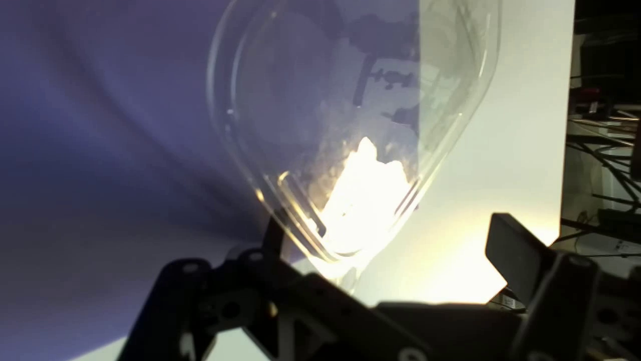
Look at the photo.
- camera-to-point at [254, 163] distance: 15.1 cm.
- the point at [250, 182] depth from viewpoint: 15.2 cm.
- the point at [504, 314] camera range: 9.5 cm.
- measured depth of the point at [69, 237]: 11.8 cm.
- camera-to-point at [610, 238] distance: 237.2 cm.
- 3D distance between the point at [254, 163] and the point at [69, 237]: 6.8 cm.
